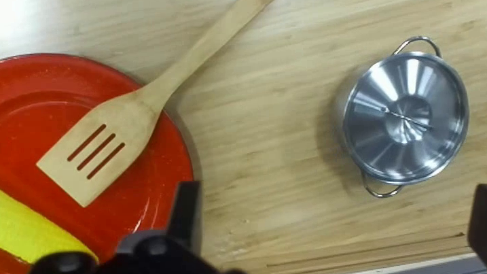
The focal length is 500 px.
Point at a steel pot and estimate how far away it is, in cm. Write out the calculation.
Pixel: (402, 95)
Endpoints: (344, 149), (463, 84)
Span in the image = √((463 - 344)² + (149 - 84)²) = 136 px
Actual span ≈ 12.3 cm
Distance from the camera = focal length × actual span / span in the image = 500 × 12.3 / 136 = 45.2 cm
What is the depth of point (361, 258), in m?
0.51
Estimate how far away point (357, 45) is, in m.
0.49
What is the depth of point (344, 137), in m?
0.45
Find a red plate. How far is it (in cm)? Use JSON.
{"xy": [7, 111], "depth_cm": 45.0}
